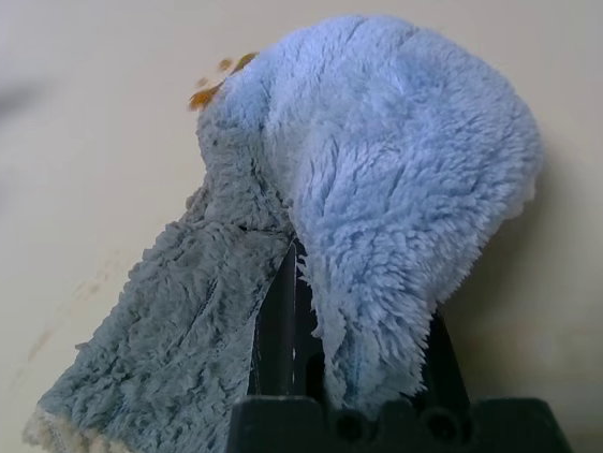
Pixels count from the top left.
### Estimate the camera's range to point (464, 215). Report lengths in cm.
7.6 centimeters.

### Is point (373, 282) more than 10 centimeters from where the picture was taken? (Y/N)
N.

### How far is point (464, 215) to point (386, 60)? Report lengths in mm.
38 millimeters.

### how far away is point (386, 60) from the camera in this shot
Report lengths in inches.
3.5 inches.

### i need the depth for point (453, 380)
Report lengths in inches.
2.8 inches.

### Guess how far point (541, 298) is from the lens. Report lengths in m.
0.105 meters.

